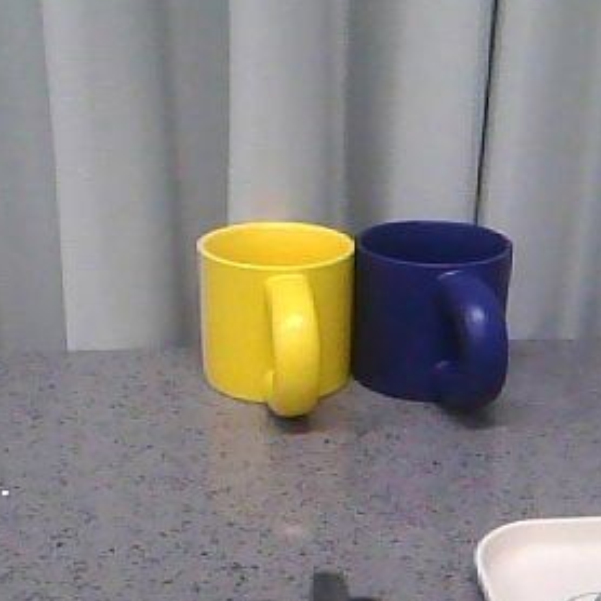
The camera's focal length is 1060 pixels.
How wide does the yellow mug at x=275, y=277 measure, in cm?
8.5 centimetres.

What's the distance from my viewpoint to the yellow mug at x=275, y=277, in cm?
56.4 centimetres.

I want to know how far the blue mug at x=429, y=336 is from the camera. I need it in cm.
58.3 centimetres.

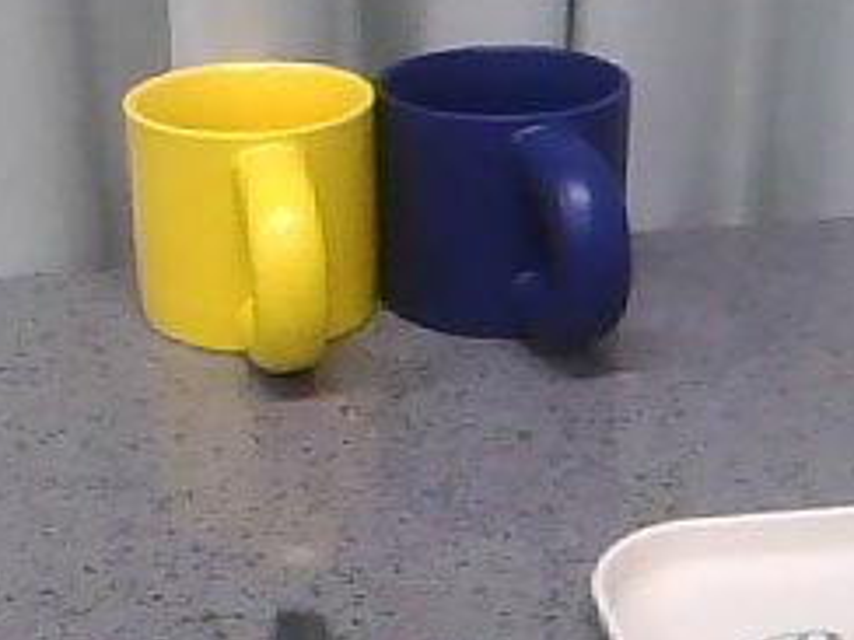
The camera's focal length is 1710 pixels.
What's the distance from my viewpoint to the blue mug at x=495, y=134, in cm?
56.9 centimetres.

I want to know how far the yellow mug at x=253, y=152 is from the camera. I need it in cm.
56.9 centimetres.

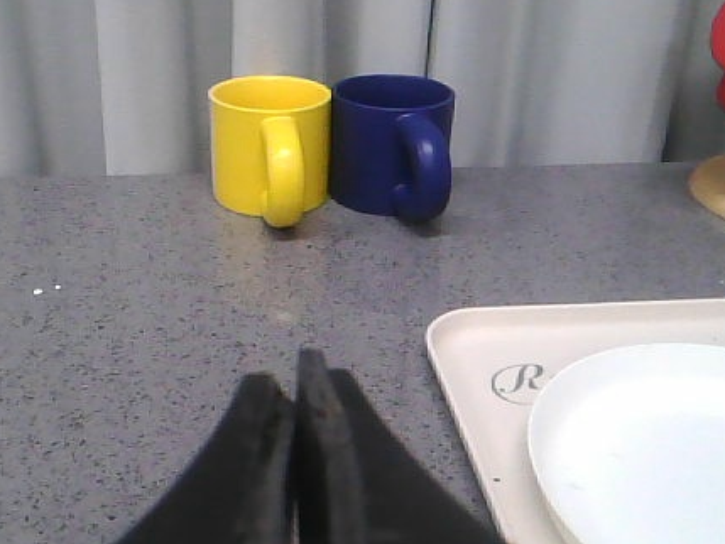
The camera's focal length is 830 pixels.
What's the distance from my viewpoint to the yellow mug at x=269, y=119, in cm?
56.4 centimetres.

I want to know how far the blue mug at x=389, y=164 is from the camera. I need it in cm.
58.3 centimetres.

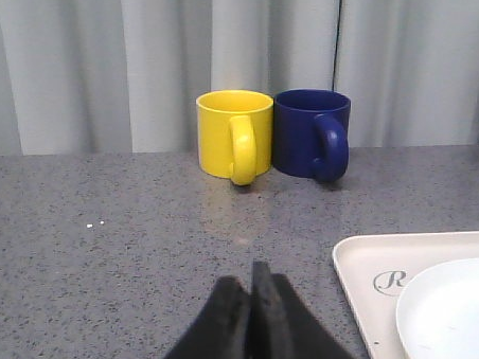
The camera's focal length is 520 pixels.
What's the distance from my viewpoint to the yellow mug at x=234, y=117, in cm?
56.4 centimetres.

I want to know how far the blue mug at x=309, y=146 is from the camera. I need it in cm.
58.4 centimetres.

